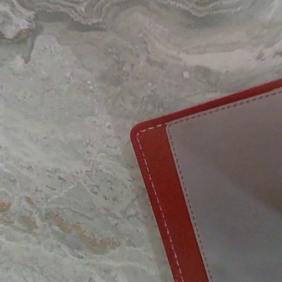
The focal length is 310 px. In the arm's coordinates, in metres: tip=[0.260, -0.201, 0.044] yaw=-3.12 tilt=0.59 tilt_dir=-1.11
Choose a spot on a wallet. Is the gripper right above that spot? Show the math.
Wallet: at (242, 184)
Spot straight below the gripper: (168, 202)
Gap right in the picture ≈ 0.027 m
Gap up in the picture ≈ 0.008 m
Picture right, in the arm's axes = (cos(yaw), sin(yaw)) = (cos(-3.12), sin(-3.12)) = (-1.000, -0.022)
Picture up, in the arm's axes = (-sin(yaw), cos(yaw)) = (0.022, -1.000)
Move = gap right · picture right + gap up · picture up = 0.027 · (-1.000, -0.022) + 0.008 · (0.022, -1.000) = (-0.027, -0.009) m
Target = tip + move = (0.260, -0.201) + (-0.027, -0.009) = (0.233, -0.210) m
Length of the move = √((-0.027)² + (-0.009)²) = 0.028 m
Lined up (within 0.02 m)? 0.028 ≥ 0.02, so no
